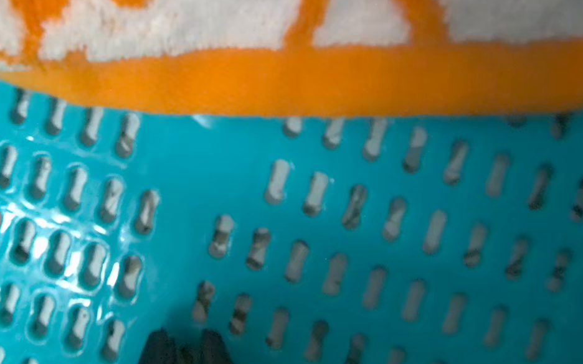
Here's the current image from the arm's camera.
Operator: In three-dimensional space, how far apart are the point at (144, 314) and the point at (344, 66)?
1: 0.070 meters 2: 0.046 meters 3: 0.106 meters
Robot: 1
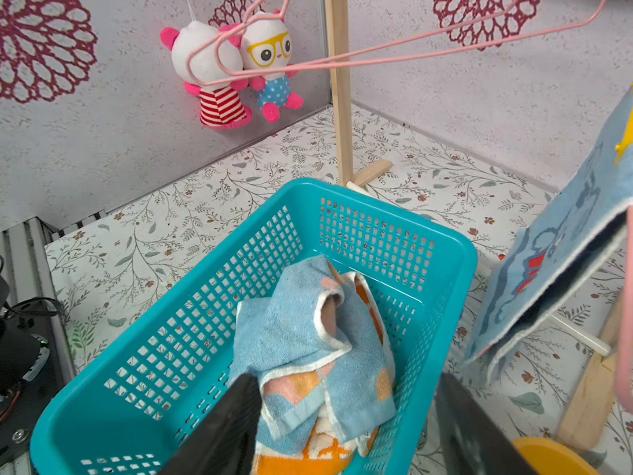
Operator: In three-dimensional space, how far apart are the point at (121, 60) and the blue cartoon-print towel at (568, 249)?
1: 0.712 meters 2: 0.415 meters 3: 1.219 meters
Robot: 1
